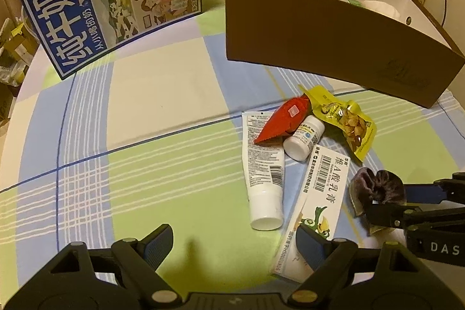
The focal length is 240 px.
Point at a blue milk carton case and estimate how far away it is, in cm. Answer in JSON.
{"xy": [106, 14], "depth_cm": 26.5}
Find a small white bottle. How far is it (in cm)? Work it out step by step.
Position in the image: (305, 138)
Endpoints: (296, 130), (313, 146)
Size in the image = √((313 − 296)² + (146 − 130)²) = 23 px
True size ≈ 2.3 cm
Depth = focal length × true size ÷ size in the image = 240 × 2.3 ÷ 23 = 24.0 cm
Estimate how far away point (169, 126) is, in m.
0.258
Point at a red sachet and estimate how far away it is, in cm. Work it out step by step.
Position in the image: (286, 117)
Endpoints: (274, 112), (293, 131)
Size in the image = √((293 − 274)² + (131 − 112)²) = 27 px
True size ≈ 2.6 cm
Depth = focal length × true size ÷ size in the image = 240 × 2.6 ÷ 27 = 23.1 cm
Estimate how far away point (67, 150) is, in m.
0.240
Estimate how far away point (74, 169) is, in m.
0.231
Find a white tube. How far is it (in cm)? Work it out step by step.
Position in the image: (263, 165)
Endpoints: (243, 171), (284, 171)
Size in the image = 284 − 243 = 41 px
True size ≈ 3.8 cm
Depth = focal length × true size ÷ size in the image = 240 × 3.8 ÷ 41 = 22.2 cm
